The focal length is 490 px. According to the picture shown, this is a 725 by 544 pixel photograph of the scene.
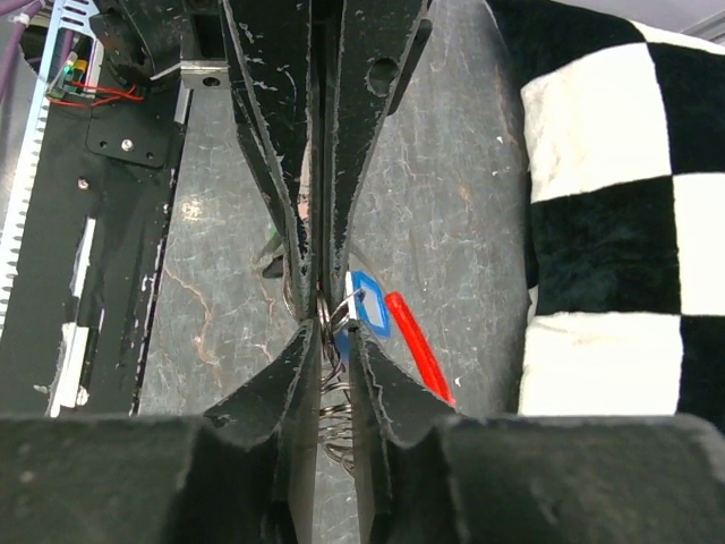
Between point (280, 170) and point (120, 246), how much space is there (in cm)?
36.5

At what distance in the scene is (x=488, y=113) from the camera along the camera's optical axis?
0.638 meters

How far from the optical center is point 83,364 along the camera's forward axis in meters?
0.419

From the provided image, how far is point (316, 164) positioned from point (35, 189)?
1.278 ft

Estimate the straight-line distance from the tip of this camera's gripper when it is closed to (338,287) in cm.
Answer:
1.3

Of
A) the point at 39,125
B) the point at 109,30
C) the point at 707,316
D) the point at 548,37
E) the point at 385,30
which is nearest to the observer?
the point at 385,30

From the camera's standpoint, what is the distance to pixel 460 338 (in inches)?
23.44

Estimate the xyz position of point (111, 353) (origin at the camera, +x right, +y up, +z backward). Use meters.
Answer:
(-0.227, -0.073, -0.430)

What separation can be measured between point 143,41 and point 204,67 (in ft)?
0.742

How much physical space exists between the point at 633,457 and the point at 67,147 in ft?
1.627

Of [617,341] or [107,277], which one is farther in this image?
[617,341]

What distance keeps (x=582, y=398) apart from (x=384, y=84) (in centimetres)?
49.8

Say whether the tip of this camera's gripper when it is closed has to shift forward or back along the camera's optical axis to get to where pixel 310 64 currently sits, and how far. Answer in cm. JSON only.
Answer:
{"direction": "back", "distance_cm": 2.9}

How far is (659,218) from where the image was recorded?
521 mm

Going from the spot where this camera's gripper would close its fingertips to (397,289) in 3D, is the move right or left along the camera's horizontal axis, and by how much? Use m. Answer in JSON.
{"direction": "right", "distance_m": 0.047}

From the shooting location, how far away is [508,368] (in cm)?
62.3

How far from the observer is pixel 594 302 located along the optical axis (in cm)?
54.9

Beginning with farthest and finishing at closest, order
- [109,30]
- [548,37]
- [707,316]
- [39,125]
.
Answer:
[548,37] → [707,316] → [39,125] → [109,30]

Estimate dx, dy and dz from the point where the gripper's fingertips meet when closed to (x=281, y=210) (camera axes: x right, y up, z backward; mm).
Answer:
(-19, 38, -16)

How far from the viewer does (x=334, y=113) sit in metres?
0.125

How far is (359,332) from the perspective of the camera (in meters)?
0.133

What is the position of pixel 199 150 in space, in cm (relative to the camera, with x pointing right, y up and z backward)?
(-16.1, 12.1, -47.8)

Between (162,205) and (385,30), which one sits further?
(162,205)

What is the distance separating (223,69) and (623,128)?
500 millimetres

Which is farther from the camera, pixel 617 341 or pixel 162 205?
pixel 617 341

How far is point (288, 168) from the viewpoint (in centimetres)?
13.2

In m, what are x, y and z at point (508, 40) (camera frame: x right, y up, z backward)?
(0.176, 0.281, -0.600)
